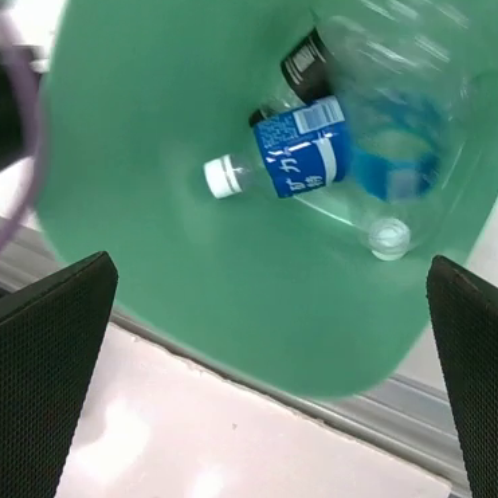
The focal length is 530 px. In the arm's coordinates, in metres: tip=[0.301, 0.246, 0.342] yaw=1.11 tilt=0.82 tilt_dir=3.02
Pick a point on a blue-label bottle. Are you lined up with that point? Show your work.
Blue-label bottle: at (294, 160)
Going straight down, the gripper lands at: (406, 185)
Gap right in the picture ≈ -0.072 m
Gap up in the picture ≈ 0.020 m
Picture right, in the arm's axes = (cos(yaw), sin(yaw)) = (cos(1.11), sin(1.11)) = (0.445, 0.896)
Picture up, in the arm's axes = (-sin(yaw), cos(yaw)) = (-0.896, 0.445)
Move = gap right × picture right + gap up × picture up = -0.072 × (0.445, 0.896) + 0.020 × (-0.896, 0.445) = (-0.050, -0.056) m
New position = tip + move = (0.301, 0.246) + (-0.050, -0.056) = (0.251, 0.190) m
Length of the move = √((-0.050)² + (-0.056)²) = 0.075 m
Lined up (within 0.02 m)? 0.075 ≥ 0.02, so no
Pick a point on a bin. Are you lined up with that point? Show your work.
Bin: at (157, 36)
Going straight down, the gripper lands at: (406, 185)
Gap right in the picture ≈ -0.126 m
Gap up in the picture ≈ 0.094 m
Picture right, in the arm's axes = (cos(yaw), sin(yaw)) = (cos(1.11), sin(1.11)) = (0.445, 0.896)
Picture up, in the arm's axes = (-sin(yaw), cos(yaw)) = (-0.896, 0.445)
Move = gap right × picture right + gap up × picture up = -0.126 × (0.445, 0.896) + 0.094 × (-0.896, 0.445) = (-0.140, -0.071) m
New position = tip + move = (0.301, 0.246) + (-0.140, -0.071) = (0.161, 0.175) m
Length of the move = √((-0.140)² + (-0.071)²) = 0.157 m
Lined up (within 0.02 m)? 0.157 ≥ 0.02, so no
